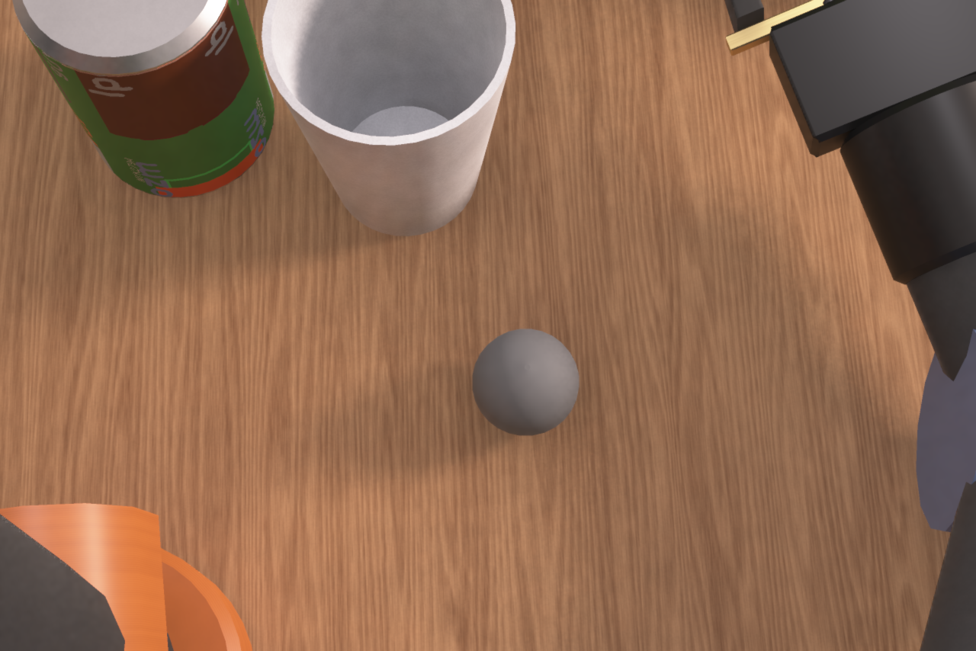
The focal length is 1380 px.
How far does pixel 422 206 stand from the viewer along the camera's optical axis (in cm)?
51.3

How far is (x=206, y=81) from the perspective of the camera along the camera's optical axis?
48.0 cm

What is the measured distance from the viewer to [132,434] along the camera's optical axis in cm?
52.5

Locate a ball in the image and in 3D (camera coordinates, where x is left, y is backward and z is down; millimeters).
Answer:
(525, 382), at (-13, -491, 20)

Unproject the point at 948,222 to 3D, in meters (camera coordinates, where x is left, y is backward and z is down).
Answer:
(-0.154, -0.462, -0.035)

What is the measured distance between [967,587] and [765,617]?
113 millimetres

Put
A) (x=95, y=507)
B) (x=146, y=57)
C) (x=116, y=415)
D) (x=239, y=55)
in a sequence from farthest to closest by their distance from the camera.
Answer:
(x=116, y=415)
(x=239, y=55)
(x=146, y=57)
(x=95, y=507)

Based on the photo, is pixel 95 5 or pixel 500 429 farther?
pixel 500 429

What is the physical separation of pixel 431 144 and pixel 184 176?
12.9 cm

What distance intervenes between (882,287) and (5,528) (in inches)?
14.59

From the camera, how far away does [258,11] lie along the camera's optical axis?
0.58m

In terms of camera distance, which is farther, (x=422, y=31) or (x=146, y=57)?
(x=422, y=31)

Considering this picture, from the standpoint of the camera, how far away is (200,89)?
0.48 metres

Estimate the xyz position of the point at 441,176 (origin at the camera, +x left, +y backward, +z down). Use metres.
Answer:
(0.016, -0.487, -0.053)

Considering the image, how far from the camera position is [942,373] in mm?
494

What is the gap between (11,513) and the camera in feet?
1.25

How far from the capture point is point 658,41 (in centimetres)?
57.8

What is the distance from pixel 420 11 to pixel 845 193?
0.19 metres
